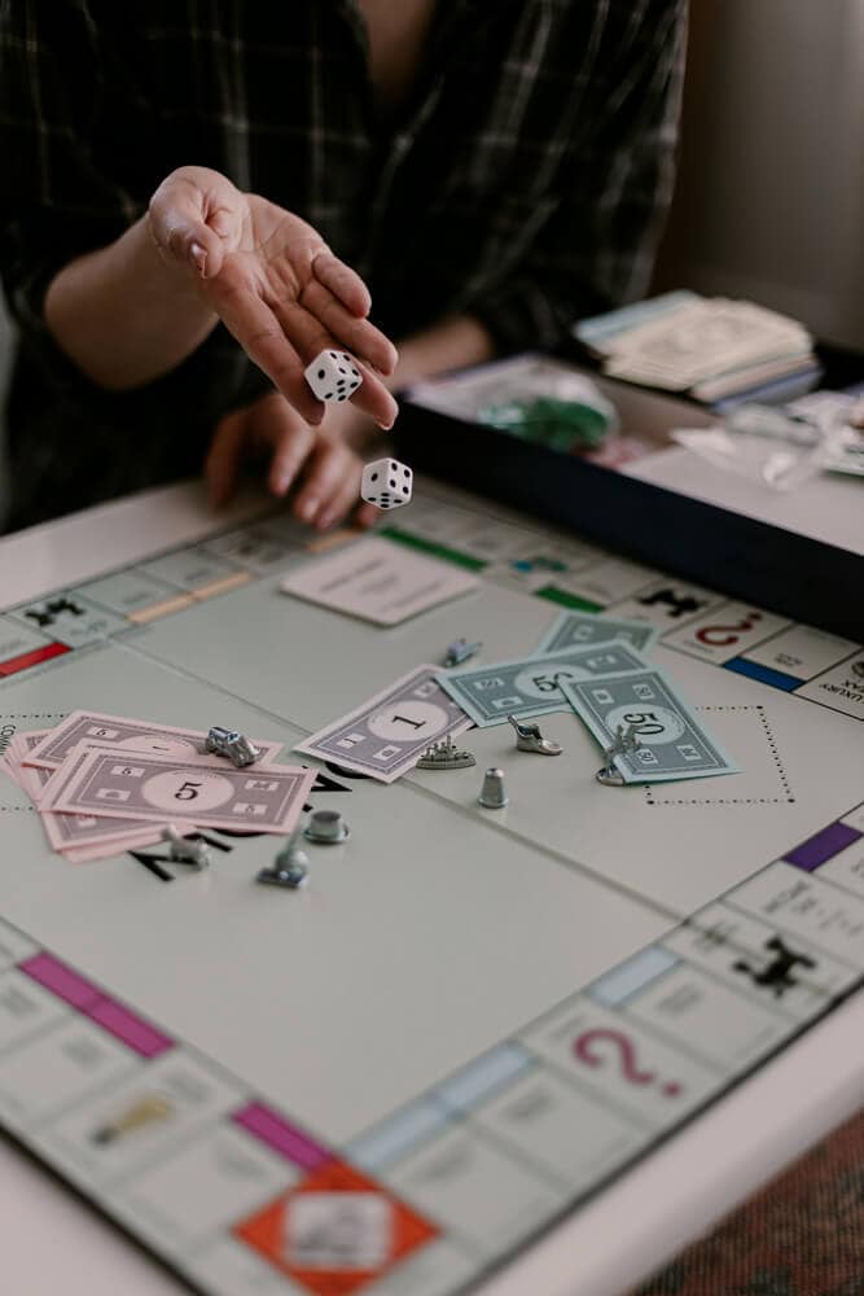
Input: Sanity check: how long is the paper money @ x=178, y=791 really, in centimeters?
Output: 9.4cm.
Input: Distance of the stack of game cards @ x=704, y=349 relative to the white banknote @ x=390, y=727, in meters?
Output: 0.362m.
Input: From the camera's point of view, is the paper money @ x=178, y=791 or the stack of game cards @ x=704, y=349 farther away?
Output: The stack of game cards.
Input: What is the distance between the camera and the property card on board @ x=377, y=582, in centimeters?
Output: 100.7cm.
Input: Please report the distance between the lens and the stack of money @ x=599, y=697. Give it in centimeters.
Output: 91.1cm.
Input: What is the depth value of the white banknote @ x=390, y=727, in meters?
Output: 0.890m.
